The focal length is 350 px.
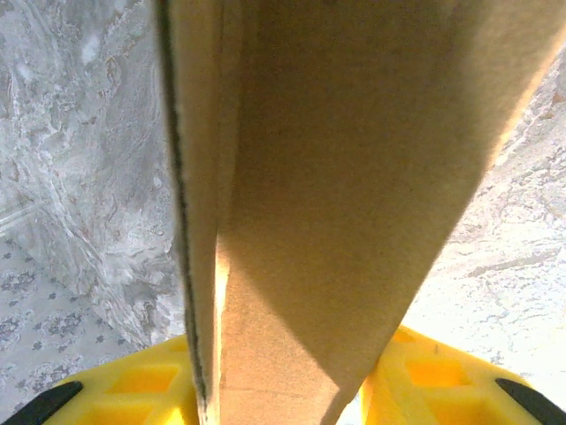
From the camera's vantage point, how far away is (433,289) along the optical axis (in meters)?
0.221

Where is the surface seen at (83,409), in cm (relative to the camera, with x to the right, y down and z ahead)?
(-3.4, 3.3, 5.7)

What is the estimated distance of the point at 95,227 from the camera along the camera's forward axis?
410 millimetres

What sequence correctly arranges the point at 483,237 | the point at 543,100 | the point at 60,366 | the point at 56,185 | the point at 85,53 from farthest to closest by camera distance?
1. the point at 60,366
2. the point at 56,185
3. the point at 85,53
4. the point at 483,237
5. the point at 543,100

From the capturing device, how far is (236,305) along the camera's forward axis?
2.63 inches

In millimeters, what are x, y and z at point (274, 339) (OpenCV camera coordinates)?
(-2, 26, 71)

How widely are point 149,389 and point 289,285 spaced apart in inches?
1.52

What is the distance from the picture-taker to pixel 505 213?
177mm

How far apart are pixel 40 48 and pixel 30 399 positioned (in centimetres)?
48.1

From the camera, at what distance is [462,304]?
0.708 feet

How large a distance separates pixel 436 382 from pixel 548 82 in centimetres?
14.0

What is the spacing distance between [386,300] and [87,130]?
13.51 inches

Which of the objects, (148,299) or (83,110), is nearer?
(83,110)

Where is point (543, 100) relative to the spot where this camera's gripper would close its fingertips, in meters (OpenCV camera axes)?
(0.111, -0.084, 0.054)

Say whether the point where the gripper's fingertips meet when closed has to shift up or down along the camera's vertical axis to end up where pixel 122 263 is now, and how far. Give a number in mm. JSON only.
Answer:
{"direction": "down", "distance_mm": 26}

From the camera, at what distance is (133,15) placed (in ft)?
0.760

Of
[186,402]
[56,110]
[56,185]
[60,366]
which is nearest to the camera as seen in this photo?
[186,402]

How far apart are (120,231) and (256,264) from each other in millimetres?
369

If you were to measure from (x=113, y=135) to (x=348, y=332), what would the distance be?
304mm

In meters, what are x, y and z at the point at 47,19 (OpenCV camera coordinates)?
(-0.191, -0.156, 0.275)

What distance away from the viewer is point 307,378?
77mm

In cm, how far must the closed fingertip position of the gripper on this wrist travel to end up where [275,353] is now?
2.2

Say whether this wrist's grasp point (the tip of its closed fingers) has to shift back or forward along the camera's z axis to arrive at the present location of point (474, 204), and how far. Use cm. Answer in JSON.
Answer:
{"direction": "forward", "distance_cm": 9.0}

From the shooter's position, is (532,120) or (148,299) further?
(148,299)

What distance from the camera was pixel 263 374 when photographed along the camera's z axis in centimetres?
7.7

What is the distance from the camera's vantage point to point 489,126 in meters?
0.049
